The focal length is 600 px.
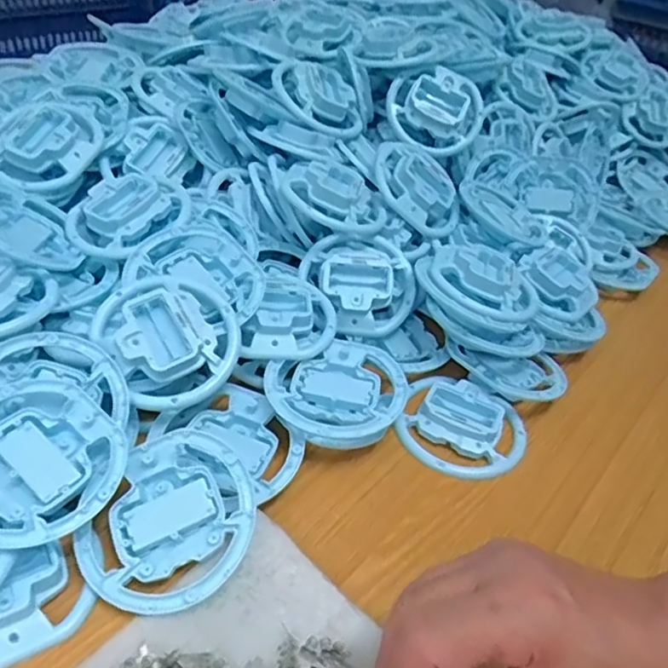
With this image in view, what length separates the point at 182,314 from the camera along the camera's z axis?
42.6cm

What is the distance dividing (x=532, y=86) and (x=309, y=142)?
1.121 feet

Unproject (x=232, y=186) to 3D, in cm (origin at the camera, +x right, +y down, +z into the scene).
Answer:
(-9.8, -14.2, 57.3)

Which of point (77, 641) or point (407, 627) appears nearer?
point (407, 627)

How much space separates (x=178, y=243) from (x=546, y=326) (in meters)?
0.336

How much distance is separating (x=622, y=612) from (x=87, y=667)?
25.9 cm

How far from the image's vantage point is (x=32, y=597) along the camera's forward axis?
1.063ft

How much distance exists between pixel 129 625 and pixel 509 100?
26.98 inches

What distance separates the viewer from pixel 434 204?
1.933ft

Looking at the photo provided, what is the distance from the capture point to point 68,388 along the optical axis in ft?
1.274

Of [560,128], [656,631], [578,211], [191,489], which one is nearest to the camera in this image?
[656,631]

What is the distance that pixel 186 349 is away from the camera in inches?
16.61

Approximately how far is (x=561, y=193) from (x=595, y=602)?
0.542m

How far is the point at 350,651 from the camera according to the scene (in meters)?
0.322

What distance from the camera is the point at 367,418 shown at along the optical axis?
1.428 feet

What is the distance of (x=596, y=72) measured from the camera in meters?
0.852

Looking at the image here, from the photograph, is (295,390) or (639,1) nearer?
(295,390)

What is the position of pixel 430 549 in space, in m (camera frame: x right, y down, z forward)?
(0.064, 0.142, 0.392)

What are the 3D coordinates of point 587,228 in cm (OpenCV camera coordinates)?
(28.9, -12.0, 68.1)

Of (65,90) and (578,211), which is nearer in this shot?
(65,90)

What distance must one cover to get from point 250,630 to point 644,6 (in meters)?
1.850

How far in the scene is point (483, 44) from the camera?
741 mm

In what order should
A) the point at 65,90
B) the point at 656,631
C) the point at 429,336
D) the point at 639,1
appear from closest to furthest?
the point at 656,631, the point at 429,336, the point at 65,90, the point at 639,1
